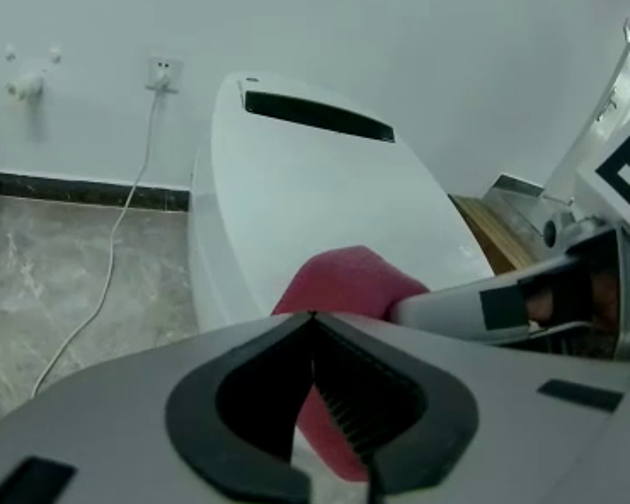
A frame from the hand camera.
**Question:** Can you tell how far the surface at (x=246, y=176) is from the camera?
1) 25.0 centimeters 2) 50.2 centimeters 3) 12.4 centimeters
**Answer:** 1)

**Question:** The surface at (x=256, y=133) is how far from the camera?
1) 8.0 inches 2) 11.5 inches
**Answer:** 2)

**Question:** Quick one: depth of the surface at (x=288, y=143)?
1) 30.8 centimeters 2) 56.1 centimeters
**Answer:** 1)

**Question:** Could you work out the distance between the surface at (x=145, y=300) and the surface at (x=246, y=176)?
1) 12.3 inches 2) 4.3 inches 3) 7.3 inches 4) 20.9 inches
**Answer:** 4)

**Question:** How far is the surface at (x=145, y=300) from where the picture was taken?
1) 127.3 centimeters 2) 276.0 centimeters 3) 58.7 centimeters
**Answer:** 3)

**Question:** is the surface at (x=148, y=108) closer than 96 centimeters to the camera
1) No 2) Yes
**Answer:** 2)

